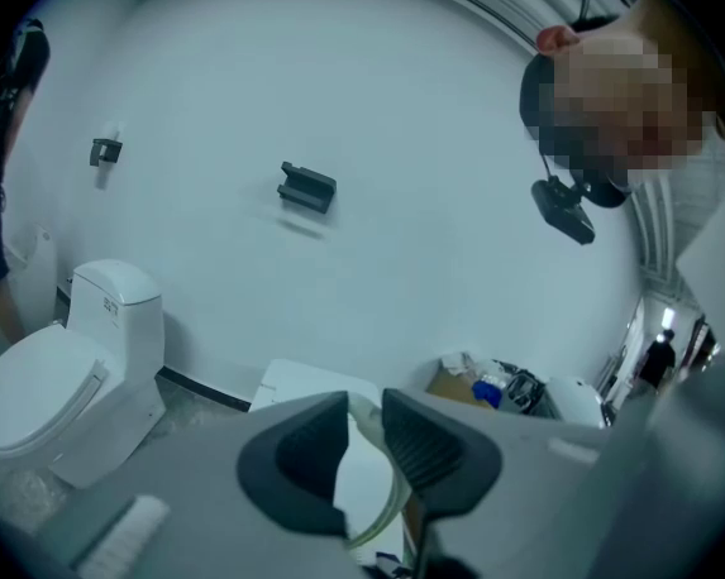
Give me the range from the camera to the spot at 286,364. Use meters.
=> Depth: 0.606 meters.
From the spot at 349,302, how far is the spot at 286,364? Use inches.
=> Approximately 12.7 inches.
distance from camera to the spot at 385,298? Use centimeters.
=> Roughly 72.6 centimeters.
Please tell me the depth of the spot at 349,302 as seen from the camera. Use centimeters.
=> It's about 71.6 centimeters away.
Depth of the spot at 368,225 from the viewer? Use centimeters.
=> 65.1 centimeters from the camera.
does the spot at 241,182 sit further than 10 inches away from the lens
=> Yes
